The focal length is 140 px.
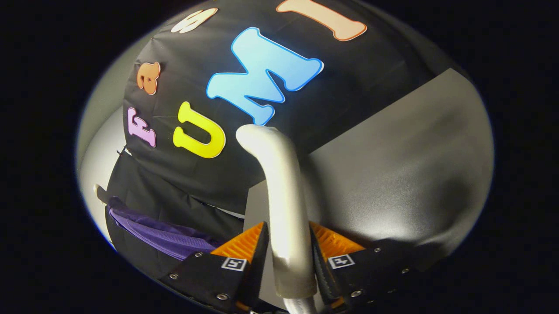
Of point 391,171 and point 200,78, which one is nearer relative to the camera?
point 391,171

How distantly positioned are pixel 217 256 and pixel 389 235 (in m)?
0.136

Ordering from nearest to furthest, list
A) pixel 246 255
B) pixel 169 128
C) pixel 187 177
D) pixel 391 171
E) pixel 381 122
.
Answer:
pixel 246 255 < pixel 391 171 < pixel 381 122 < pixel 169 128 < pixel 187 177

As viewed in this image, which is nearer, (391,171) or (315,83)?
(391,171)

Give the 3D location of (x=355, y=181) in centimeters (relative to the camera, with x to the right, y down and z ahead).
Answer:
(7.6, 2.3, 13.8)

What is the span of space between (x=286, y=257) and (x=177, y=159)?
912mm

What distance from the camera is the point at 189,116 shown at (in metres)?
0.501

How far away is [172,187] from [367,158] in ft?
4.049

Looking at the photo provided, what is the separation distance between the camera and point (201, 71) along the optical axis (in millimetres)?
348

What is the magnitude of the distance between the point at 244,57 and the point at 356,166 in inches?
18.43

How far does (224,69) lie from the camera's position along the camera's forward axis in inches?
13.88

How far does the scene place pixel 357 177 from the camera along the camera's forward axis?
0.138 metres

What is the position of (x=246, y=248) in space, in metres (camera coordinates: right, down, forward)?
(-0.029, 0.076, 0.088)

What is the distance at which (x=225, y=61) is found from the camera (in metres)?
0.325

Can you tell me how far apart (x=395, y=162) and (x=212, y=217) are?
122.0 centimetres

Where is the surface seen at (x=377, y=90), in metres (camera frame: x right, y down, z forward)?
(0.329, -0.288, 0.360)

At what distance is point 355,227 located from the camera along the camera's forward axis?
11.3cm

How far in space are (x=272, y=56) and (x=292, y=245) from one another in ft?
1.628

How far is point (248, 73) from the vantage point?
1.200 ft

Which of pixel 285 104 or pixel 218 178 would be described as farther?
pixel 218 178

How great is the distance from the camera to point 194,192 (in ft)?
2.841

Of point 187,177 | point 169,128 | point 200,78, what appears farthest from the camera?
point 187,177

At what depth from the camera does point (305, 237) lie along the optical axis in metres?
0.098
